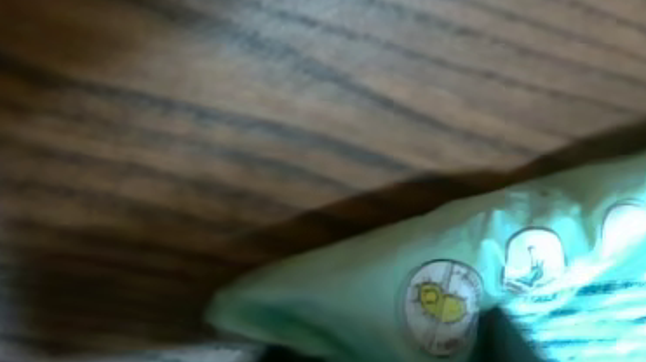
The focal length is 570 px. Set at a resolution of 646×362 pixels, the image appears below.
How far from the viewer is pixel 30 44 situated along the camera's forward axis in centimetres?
7.4

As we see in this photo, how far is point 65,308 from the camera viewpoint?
0.089 metres

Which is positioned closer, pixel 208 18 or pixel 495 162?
pixel 208 18

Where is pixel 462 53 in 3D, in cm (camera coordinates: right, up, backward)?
(2.3, 2.1, -9.0)

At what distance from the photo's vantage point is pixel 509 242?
0.085 meters

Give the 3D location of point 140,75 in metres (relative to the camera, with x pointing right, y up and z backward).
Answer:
(-0.024, 0.014, -0.079)

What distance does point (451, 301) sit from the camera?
0.269ft

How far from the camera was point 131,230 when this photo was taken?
0.285 feet

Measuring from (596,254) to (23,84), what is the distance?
8.7 cm

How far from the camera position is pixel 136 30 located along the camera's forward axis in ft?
0.250

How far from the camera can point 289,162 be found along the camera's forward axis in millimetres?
89

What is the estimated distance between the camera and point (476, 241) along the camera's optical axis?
0.278ft

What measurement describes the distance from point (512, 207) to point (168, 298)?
5.6cm

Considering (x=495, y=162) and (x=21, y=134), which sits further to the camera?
(x=495, y=162)

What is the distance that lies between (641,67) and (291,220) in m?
0.072

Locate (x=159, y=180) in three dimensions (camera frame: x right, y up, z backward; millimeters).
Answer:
(-23, 0, -85)

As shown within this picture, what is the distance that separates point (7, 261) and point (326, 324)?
0.146 feet

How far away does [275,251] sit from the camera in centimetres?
9.5

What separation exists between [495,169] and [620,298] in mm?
31

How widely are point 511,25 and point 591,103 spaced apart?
0.025 m
